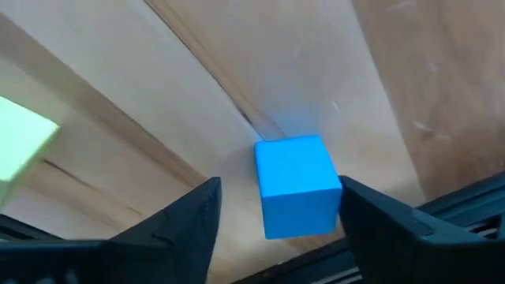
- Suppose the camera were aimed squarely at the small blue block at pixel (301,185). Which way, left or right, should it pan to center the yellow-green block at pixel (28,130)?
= left
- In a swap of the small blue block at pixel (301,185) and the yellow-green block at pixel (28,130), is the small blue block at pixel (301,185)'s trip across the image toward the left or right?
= left
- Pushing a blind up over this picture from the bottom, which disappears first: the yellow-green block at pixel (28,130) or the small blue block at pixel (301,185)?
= the small blue block
